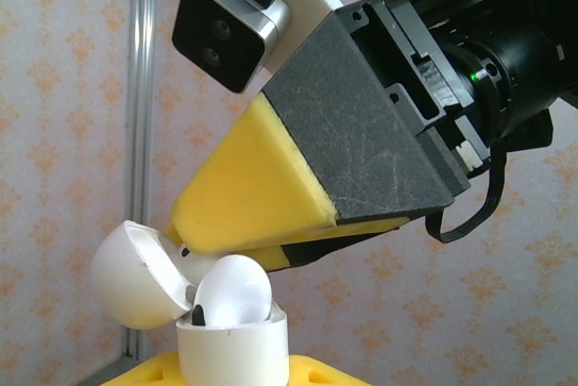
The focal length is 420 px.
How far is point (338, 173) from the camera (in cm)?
9.6
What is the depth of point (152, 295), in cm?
9.1
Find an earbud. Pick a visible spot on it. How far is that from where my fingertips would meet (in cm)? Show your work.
Where the fingertips would meet: at (238, 380), depth ≈ 9.4 cm
Earbud: at (234, 290), depth ≈ 7.9 cm
Forward = object depth − fingertip depth = 7.9 − 9.4 = -1.5 cm
Right of the fingertips ≈ -0.1 cm
Down from the fingertips ≈ -2.2 cm
Straight-line distance = √(forward² + right² + down²) = √((-1.5)² + (-0.1)² + (-2.2)²) = 2.7 cm
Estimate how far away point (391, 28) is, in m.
0.116
